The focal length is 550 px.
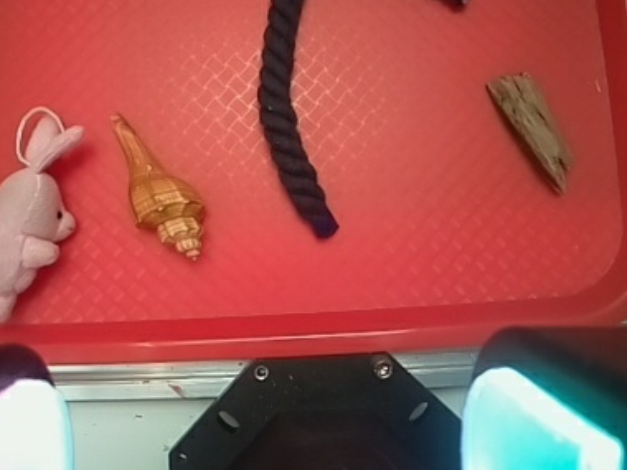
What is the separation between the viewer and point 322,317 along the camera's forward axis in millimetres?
290

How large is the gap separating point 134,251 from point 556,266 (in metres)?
0.226

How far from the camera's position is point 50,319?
279 millimetres

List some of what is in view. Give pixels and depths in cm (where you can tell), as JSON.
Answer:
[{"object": "red tray", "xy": [243, 325], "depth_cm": 28.2}, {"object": "wood chip", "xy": [530, 127], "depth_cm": 29.3}, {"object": "tan spiral seashell", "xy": [157, 200], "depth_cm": 26.9}, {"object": "pink plush bunny", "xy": [20, 225], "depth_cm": 25.3}, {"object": "curved dark blue rope", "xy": [278, 60]}]

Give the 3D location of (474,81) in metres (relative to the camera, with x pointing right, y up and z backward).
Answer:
(0.089, 0.083, -0.301)

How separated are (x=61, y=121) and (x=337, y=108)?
0.496 feet

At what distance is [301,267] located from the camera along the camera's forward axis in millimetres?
293

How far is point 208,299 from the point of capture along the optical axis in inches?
11.32

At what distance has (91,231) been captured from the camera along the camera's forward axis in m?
0.281

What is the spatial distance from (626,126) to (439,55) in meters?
0.108

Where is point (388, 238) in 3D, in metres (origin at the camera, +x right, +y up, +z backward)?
(0.040, -0.002, -0.298)

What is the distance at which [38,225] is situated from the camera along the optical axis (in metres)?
0.258

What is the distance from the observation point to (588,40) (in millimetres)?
307

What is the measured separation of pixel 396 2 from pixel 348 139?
8.2cm

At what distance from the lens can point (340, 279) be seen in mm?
295
